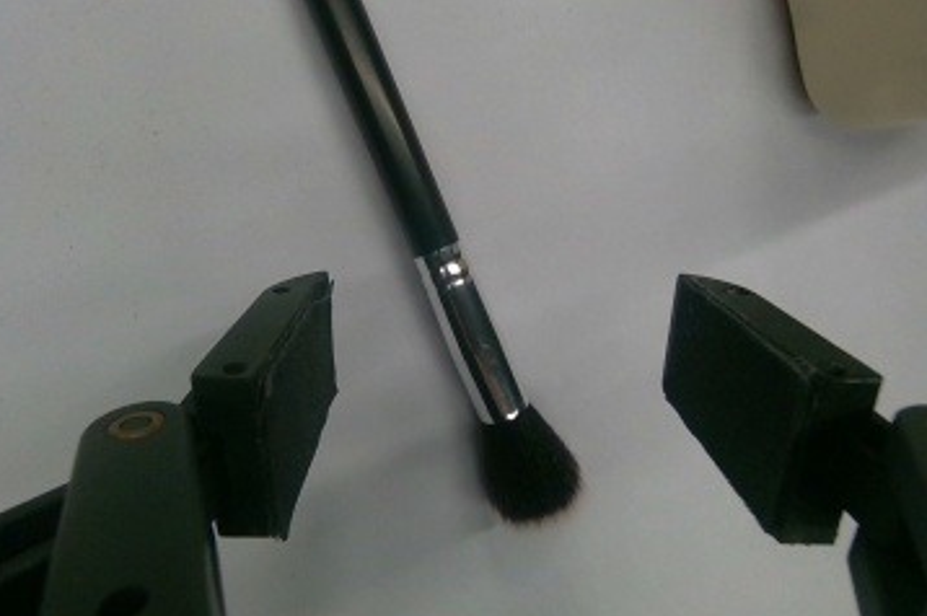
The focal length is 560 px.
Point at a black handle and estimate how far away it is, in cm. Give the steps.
Location: (343, 24)
Edges: (362, 128), (405, 111)
Apparent size = √((405 - 362)² + (128 - 111)²) = 46 px
Real size ≈ 1.1 cm
Distance from the camera = focal length × real size / apparent size = 560 × 1.1 / 46 = 13.4 cm
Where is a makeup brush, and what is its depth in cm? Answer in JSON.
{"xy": [526, 462], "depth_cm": 14.2}
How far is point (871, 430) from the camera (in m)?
0.071
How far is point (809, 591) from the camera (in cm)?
20.1
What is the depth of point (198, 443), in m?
0.068
